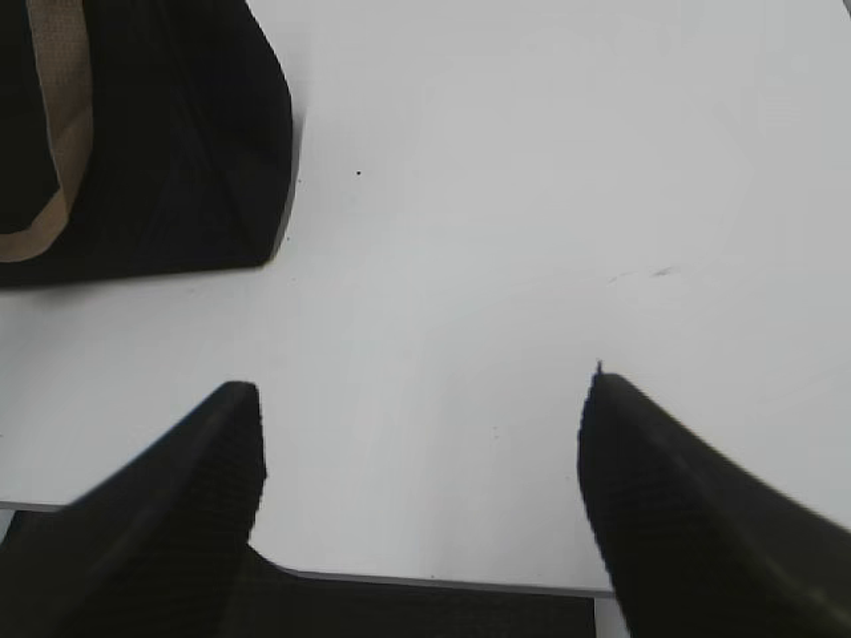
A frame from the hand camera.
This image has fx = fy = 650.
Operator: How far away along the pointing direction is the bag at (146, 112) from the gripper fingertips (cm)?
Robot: The bag at (146, 112) is 26.7 centimeters ahead.
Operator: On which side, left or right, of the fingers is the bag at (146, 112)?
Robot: Left, I think.
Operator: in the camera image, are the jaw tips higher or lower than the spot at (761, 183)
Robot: In the camera image, the jaw tips appear lower than the spot at (761, 183).
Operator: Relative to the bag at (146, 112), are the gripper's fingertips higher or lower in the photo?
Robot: The gripper's fingertips are lower in the photo.
